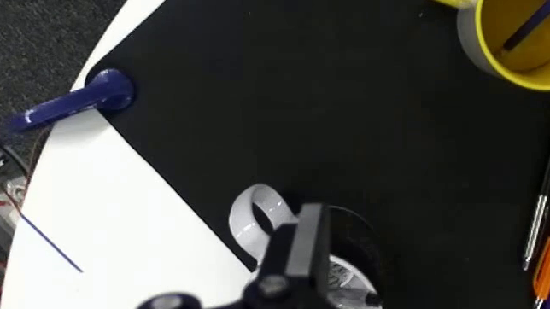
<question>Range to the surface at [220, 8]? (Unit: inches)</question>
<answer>Roughly 16.8 inches.</answer>
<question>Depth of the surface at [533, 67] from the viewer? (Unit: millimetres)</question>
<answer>The camera is 380 millimetres from the surface at [533, 67].</answer>
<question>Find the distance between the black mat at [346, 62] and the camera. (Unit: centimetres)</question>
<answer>41.5 centimetres from the camera.</answer>
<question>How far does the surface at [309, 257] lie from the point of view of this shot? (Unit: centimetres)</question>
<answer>12.7 centimetres or so.</answer>
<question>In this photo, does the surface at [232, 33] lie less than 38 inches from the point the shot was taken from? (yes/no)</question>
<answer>yes</answer>
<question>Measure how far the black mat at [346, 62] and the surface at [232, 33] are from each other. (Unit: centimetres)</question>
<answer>Around 8.4 centimetres, point to point.</answer>
